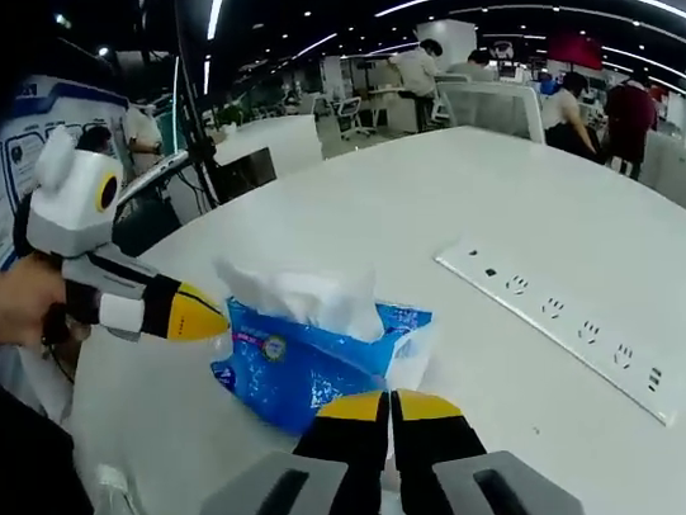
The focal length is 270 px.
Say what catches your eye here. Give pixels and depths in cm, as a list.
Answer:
- white power strip (562, 324): 17.4 cm

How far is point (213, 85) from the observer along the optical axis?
383.0 centimetres

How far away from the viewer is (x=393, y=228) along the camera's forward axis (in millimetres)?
346

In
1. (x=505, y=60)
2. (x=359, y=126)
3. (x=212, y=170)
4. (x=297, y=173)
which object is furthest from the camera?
(x=359, y=126)

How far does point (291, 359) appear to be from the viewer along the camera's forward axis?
153mm

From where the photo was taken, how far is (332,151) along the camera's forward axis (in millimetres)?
3611

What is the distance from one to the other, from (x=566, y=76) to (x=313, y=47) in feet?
14.863

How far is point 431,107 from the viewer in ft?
9.105

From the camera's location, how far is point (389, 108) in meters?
3.939

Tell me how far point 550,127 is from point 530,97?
1.753 m

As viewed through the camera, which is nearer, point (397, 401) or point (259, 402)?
point (397, 401)

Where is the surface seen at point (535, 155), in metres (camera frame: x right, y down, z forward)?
(0.466, -0.267, 0.508)

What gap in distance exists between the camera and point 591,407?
109 millimetres

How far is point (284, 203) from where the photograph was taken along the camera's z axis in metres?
0.492

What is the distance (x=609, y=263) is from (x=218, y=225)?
64.2 cm

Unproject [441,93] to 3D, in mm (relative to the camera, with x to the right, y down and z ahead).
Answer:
(347, -634, 832)

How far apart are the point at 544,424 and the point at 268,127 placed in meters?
2.300

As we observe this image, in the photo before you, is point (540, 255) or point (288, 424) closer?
point (288, 424)
